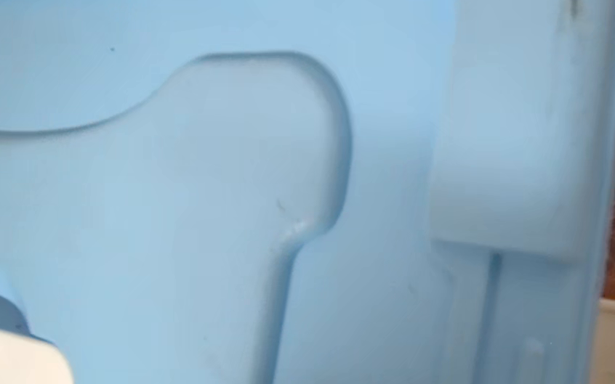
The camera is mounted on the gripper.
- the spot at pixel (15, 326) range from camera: 6 in
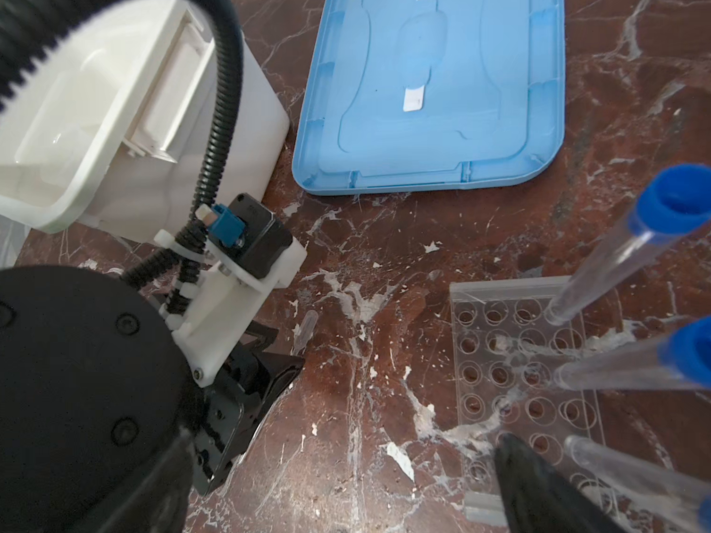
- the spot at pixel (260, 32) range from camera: 18 in
